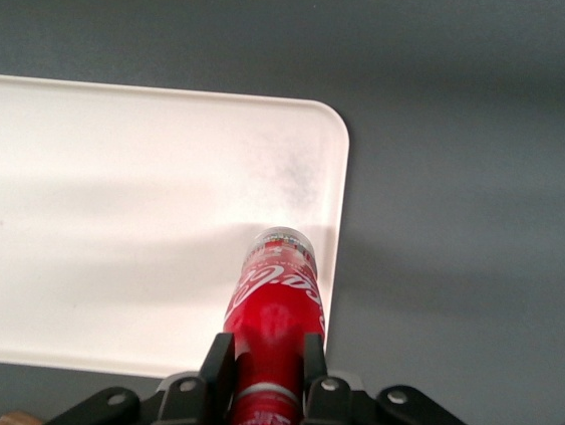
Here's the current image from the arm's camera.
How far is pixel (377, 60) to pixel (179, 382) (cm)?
roughly 29.0 centimeters
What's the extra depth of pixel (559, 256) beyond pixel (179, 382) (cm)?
roughly 23.4 centimeters
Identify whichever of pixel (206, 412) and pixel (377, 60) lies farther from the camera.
pixel (377, 60)
